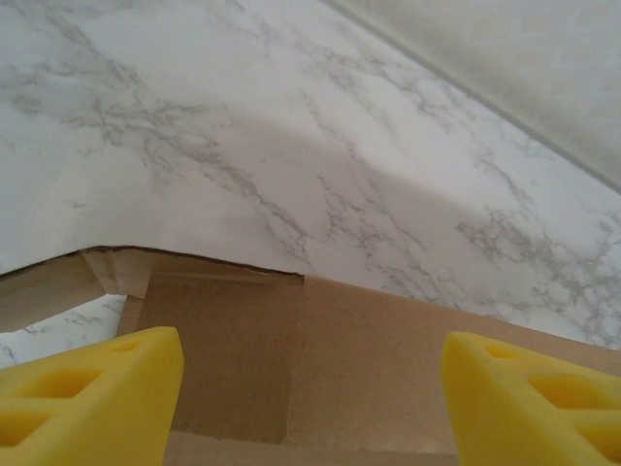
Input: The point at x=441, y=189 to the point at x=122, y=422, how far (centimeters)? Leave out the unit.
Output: 36
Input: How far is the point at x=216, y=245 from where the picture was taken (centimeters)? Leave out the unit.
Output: 27
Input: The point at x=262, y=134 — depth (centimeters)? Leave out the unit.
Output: 31
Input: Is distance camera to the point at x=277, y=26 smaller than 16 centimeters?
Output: Nope
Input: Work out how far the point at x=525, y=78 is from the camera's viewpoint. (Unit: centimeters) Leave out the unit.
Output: 44
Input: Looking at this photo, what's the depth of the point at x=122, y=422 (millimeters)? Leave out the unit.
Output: 68
